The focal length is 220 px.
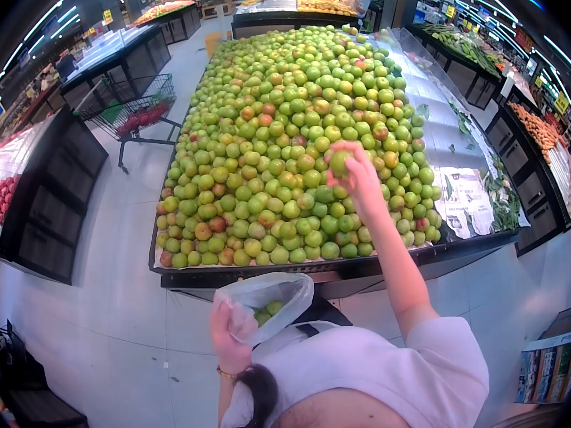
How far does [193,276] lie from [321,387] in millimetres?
476

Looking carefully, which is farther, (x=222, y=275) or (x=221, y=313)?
(x=222, y=275)

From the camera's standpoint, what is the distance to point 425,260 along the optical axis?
58.2 cm

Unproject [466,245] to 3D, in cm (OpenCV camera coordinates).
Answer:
(60.7, 9.9, 54.4)

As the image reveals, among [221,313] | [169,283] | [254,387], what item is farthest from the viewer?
[169,283]

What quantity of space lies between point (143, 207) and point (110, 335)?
3.552ft

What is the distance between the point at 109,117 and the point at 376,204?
1.929 meters

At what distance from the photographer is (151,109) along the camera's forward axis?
1.291m

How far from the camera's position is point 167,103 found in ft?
4.554

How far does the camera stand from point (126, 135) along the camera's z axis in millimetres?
1415

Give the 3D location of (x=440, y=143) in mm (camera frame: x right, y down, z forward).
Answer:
(561, -258, 619)

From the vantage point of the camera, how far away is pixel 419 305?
28.9 centimetres

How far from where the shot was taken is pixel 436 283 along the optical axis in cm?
131.6

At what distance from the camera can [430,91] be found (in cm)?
60.8

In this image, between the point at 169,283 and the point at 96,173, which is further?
the point at 96,173

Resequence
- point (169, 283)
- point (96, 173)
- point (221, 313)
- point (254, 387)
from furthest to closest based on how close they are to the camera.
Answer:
point (96, 173), point (169, 283), point (221, 313), point (254, 387)

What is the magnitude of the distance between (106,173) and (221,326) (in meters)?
2.289

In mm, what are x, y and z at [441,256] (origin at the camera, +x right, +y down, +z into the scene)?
(510, 134, 576)

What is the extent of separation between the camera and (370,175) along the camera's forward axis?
301 mm

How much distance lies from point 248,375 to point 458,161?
92.8 centimetres

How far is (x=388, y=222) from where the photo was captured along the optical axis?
1.009 ft

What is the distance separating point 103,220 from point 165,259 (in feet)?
5.433
